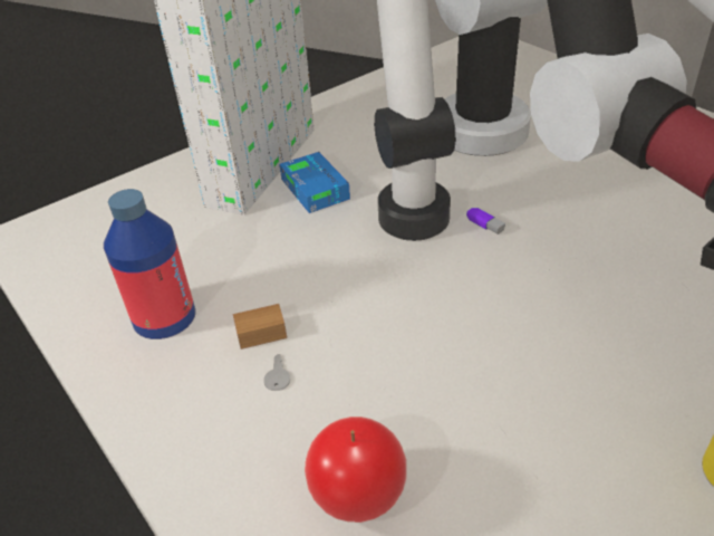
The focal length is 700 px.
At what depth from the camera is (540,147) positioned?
0.898 metres

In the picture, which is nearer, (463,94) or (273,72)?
(273,72)

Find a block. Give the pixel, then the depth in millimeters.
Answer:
(260, 326), 651 millimeters

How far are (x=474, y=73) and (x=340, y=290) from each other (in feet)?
1.090

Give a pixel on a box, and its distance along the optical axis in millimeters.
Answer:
(315, 182), 821 millimeters

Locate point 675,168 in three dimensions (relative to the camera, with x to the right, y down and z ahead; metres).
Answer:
(0.269, -0.084, 0.587)

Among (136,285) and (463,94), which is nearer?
(136,285)

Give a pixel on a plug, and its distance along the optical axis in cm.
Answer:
[485,220], 76.9 cm

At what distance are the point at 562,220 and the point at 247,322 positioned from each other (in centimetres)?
37.2

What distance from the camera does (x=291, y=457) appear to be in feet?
1.858

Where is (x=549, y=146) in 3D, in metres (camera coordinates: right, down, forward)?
(0.186, -0.117, 0.672)

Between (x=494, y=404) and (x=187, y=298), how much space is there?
30.5cm

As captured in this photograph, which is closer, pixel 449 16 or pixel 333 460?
pixel 333 460

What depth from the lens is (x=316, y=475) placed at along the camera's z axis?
49.0 cm

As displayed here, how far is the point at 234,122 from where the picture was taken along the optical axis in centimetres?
75.6

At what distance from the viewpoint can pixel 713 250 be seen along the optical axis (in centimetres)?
54.1

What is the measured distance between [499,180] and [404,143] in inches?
7.98

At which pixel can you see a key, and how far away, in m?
(277, 376), 0.627 m

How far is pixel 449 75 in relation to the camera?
3.499 ft

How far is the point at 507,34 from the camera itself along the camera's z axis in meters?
0.811

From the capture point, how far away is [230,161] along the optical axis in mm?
772
